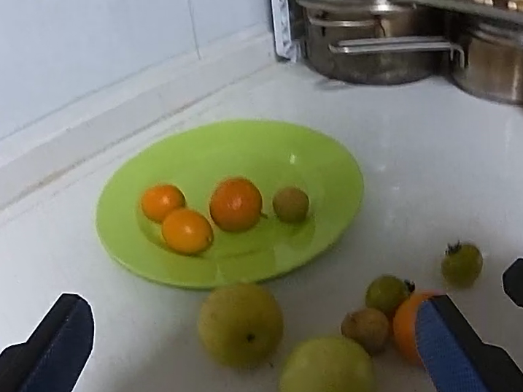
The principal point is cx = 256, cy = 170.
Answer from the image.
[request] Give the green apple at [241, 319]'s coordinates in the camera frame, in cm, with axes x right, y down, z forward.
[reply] (-0.7, 7.6, 23.1)
